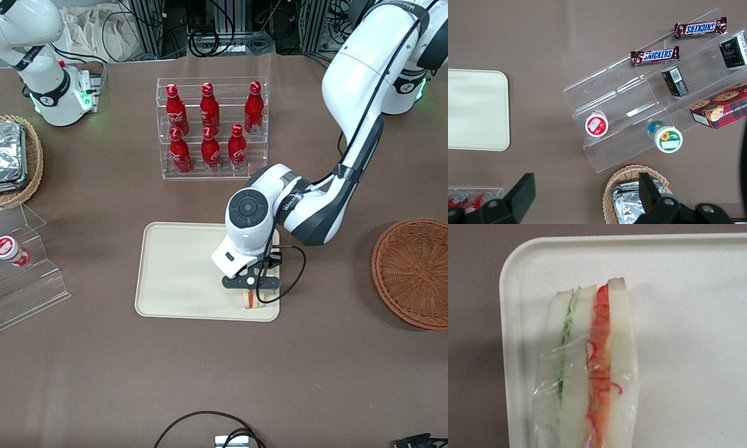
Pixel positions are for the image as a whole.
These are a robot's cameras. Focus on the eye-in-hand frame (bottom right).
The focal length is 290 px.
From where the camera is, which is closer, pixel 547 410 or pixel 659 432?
pixel 547 410

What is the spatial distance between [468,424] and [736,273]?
0.235 m

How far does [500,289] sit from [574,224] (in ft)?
0.232

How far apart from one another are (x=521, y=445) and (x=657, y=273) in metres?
0.168

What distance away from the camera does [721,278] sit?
0.674 feet

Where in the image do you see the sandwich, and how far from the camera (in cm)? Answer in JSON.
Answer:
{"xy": [589, 392], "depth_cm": 12.1}

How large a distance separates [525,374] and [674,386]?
0.373ft

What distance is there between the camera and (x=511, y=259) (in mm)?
213

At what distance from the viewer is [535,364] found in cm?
22.3

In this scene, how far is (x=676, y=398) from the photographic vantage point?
0.215 m

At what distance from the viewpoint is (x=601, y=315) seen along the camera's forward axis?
0.145 meters

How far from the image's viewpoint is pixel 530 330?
8.73 inches

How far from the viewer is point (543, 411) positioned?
12.2 cm

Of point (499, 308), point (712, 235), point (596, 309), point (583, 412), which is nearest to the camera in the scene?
point (583, 412)

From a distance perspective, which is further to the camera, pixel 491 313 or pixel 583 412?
pixel 491 313

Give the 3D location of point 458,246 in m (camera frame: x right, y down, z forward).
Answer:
(-0.103, -0.067, 0.224)

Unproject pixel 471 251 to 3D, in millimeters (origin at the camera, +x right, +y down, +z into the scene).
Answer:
(-93, -63, 224)

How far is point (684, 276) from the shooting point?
20.8cm
